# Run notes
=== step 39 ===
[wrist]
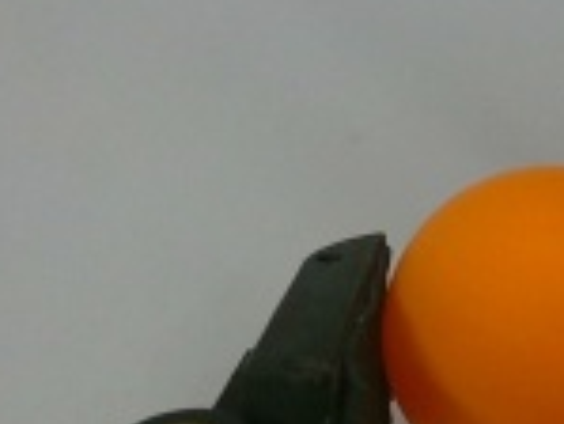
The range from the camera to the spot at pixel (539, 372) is 0.074 meters.
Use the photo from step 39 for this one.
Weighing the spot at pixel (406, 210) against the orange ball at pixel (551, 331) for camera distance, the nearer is the orange ball at pixel (551, 331).
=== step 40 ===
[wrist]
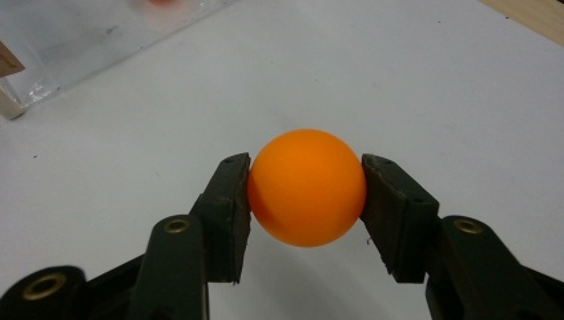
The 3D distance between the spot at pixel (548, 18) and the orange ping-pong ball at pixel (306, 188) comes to 0.347 meters.
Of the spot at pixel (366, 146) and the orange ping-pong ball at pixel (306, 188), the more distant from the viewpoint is the spot at pixel (366, 146).
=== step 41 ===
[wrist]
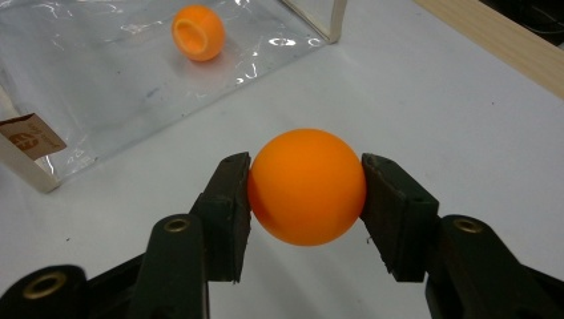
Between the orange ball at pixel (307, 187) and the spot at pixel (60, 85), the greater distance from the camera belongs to the spot at pixel (60, 85).
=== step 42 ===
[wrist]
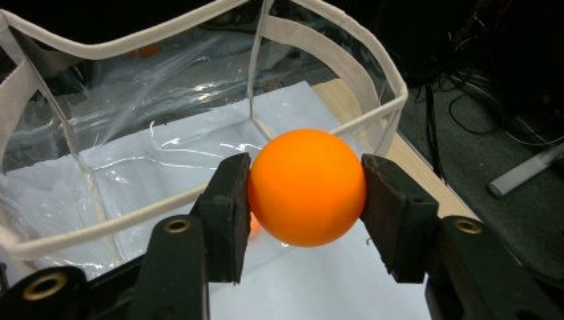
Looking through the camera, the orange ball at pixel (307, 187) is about 0.079 meters away.
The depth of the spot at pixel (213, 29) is 0.258 meters.
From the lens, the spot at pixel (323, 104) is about 0.481 meters away.
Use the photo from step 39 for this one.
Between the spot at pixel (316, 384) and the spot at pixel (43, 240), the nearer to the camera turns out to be the spot at pixel (316, 384).
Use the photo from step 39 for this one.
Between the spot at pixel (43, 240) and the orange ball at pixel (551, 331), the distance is 0.118 meters.
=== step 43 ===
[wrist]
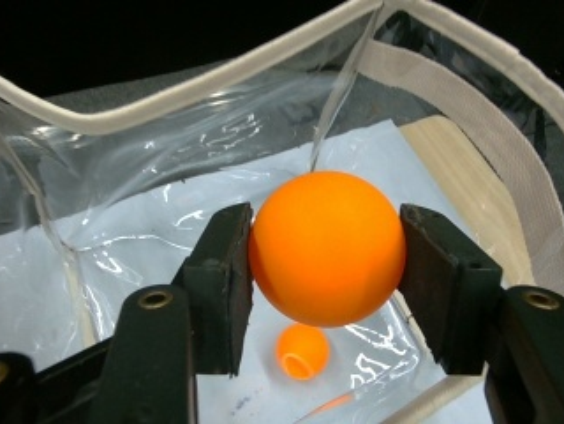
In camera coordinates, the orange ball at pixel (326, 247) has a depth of 0.079 meters.
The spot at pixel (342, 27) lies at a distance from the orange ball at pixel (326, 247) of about 0.160 meters.
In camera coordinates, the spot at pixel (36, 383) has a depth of 0.059 meters.
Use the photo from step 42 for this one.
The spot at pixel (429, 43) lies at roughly 1.372 meters from the camera.
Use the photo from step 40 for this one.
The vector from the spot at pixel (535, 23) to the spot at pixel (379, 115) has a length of 0.210 meters.
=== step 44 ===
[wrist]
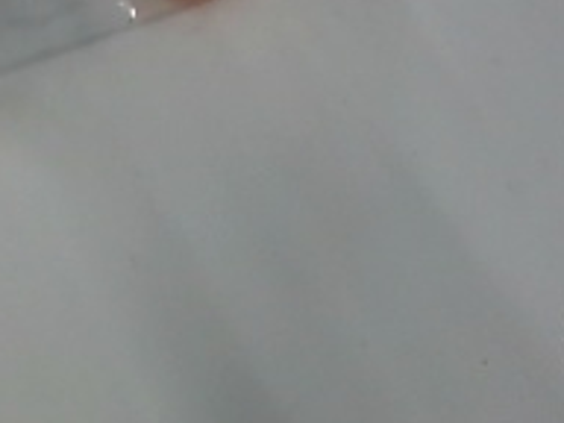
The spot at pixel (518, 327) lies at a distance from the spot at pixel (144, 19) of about 0.201 meters.
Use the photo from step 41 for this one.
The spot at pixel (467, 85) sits 0.238 meters from the camera.
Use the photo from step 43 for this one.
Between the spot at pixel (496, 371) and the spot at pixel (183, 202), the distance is 0.316 meters.
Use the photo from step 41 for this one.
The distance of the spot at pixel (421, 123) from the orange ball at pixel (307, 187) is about 0.175 meters.
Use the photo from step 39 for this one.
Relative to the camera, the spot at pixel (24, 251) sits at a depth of 0.169 meters.
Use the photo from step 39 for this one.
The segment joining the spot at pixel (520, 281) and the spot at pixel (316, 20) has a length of 0.117 meters.
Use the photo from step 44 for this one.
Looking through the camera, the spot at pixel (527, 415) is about 0.245 meters away.
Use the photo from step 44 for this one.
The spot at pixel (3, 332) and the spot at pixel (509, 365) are 0.187 meters apart.
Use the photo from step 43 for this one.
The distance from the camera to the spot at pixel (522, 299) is 0.064 meters.
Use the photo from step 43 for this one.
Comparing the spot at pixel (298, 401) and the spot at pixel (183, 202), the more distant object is the spot at pixel (183, 202).
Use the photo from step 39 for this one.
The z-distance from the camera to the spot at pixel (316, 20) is 0.182 meters.
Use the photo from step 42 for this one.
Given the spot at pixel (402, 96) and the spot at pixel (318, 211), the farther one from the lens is the spot at pixel (402, 96).
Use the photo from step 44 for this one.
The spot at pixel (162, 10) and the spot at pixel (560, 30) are 0.188 meters apart.
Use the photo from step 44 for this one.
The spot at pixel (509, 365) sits 0.251 meters from the camera.
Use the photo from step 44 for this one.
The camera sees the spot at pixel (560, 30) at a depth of 0.316 meters.
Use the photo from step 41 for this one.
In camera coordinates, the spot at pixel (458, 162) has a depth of 0.202 meters.
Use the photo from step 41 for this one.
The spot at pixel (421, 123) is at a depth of 0.217 meters.
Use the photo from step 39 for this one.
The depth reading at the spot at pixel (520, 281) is 0.075 meters.
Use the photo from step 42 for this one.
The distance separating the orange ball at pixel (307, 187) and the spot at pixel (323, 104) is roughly 0.419 meters.
